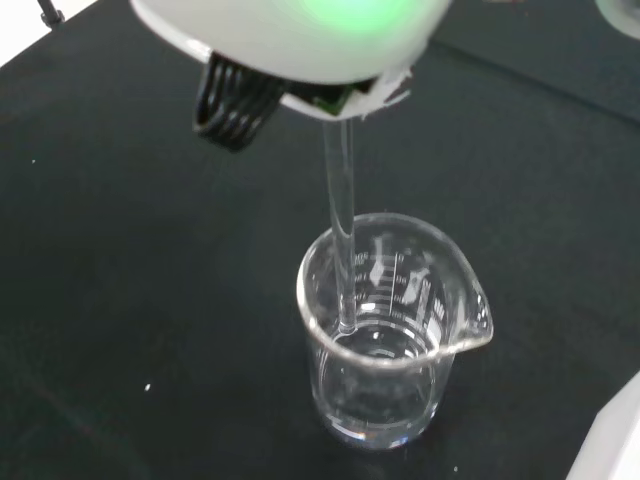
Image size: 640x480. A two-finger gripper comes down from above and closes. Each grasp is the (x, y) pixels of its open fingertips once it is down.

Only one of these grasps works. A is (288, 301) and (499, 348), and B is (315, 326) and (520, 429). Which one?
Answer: A

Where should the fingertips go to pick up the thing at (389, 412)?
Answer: [[284, 308], [501, 335]]

